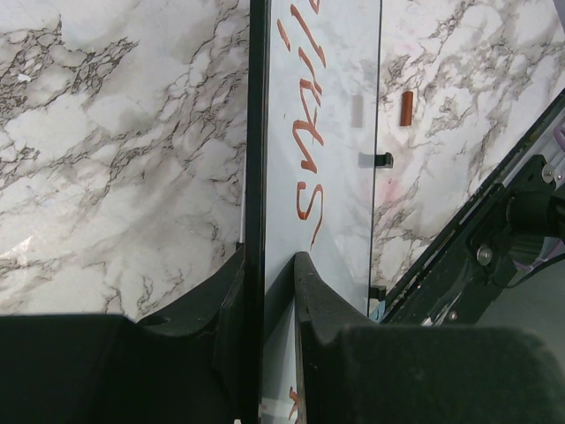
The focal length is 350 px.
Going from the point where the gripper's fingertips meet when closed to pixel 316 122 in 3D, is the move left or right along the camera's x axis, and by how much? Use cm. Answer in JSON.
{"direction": "right", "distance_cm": 2.2}

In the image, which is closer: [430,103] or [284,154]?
[284,154]

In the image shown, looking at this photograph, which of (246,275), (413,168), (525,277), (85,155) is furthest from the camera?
(525,277)

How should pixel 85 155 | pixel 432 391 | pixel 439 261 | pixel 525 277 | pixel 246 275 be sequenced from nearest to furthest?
pixel 432 391 < pixel 246 275 < pixel 85 155 < pixel 439 261 < pixel 525 277

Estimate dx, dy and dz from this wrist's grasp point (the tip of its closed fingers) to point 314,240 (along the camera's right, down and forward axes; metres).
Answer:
(0.022, -0.006, 0.027)

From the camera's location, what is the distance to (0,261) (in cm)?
26.8

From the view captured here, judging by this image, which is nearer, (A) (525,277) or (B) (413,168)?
(B) (413,168)

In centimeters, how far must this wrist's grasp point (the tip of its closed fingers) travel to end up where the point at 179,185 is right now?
19.8

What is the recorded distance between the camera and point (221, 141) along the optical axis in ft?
1.09

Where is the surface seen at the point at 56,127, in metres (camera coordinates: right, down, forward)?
(-0.184, -0.072, 0.277)

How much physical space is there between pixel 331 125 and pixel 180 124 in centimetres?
17.2

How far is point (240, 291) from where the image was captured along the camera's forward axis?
0.10m

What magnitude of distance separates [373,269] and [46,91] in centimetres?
36.9

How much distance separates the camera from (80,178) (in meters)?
0.29

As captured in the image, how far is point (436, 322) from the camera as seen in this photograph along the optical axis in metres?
0.46

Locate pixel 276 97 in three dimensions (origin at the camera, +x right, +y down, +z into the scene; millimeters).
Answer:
(-3, -41, 118)

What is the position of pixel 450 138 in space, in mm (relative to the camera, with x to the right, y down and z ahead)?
(219, -103, 453)

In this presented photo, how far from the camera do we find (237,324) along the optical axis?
0.10 m

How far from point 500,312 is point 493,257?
0.294 ft

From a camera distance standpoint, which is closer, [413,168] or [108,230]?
[108,230]

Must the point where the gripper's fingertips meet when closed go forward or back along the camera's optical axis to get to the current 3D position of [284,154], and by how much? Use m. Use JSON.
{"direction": "back", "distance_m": 0.022}

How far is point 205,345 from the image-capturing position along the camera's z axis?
2.85 inches

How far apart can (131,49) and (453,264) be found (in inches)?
17.85

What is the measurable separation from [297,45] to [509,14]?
1.691ft

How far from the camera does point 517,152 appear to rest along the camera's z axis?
1.673 ft

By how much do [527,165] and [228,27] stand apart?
1.549ft

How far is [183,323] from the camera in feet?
0.24
